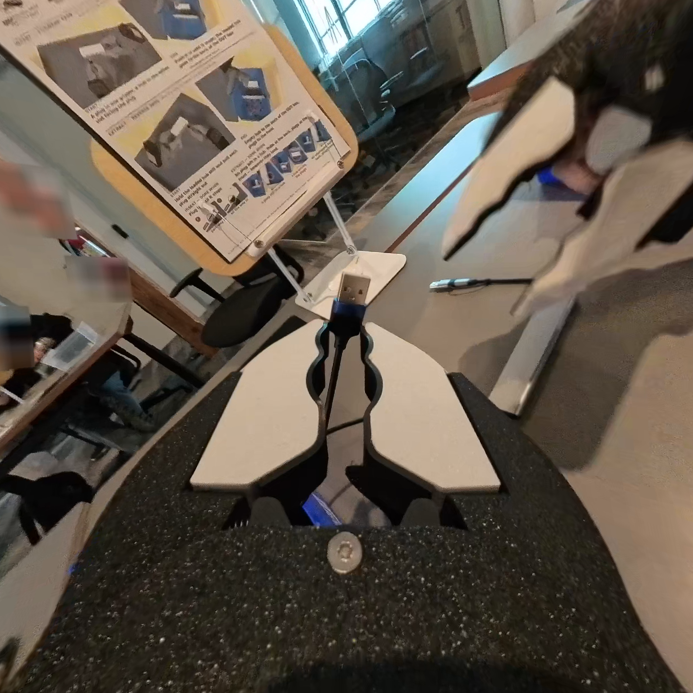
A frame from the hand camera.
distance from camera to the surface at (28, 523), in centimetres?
176.9 centimetres
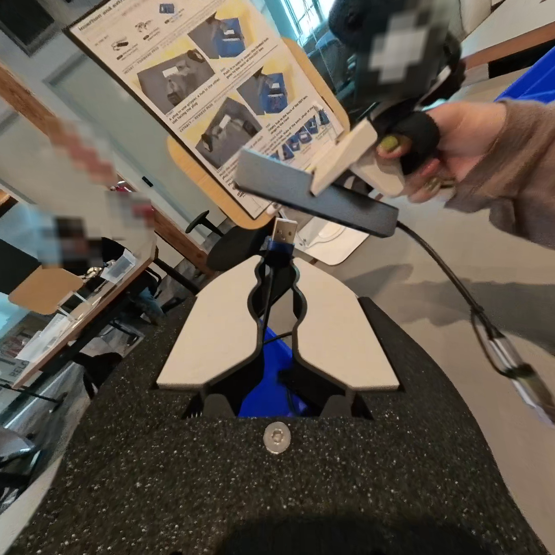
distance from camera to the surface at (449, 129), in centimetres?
17.5 centimetres
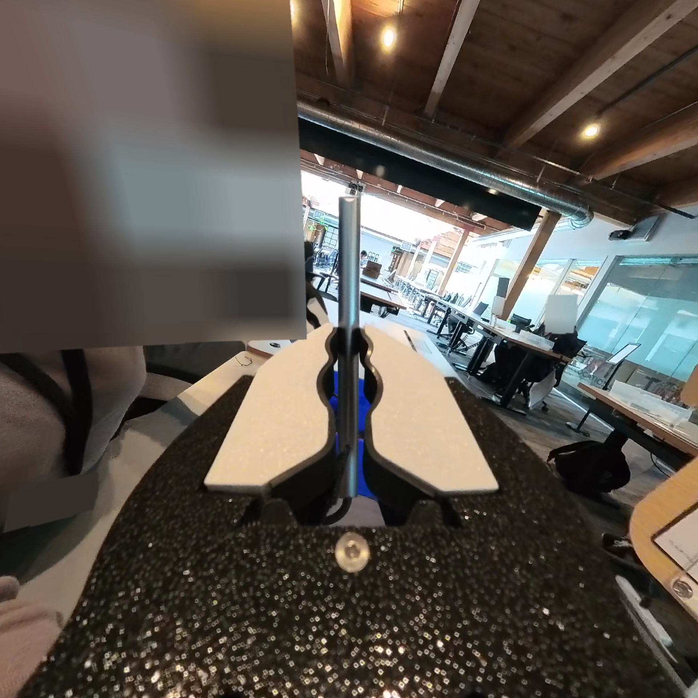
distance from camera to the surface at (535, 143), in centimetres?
426.4 centimetres
